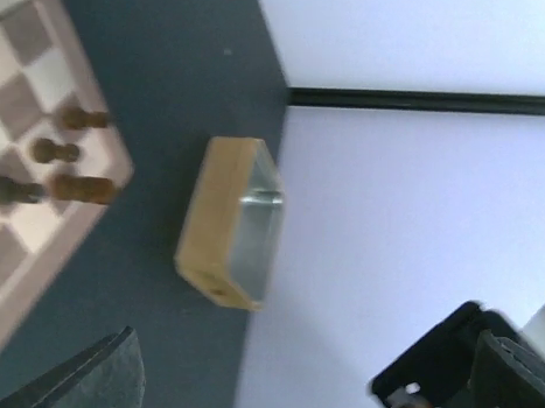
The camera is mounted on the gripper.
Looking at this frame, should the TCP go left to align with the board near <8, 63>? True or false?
true
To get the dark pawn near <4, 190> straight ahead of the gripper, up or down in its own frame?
It's down.
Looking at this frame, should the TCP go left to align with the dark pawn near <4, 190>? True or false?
true
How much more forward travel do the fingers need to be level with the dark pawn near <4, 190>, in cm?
Looks like 14.5 cm.
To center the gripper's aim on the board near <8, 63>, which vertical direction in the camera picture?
Up from the camera's view.
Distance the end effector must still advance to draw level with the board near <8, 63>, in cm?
Roughly 17.8 cm.
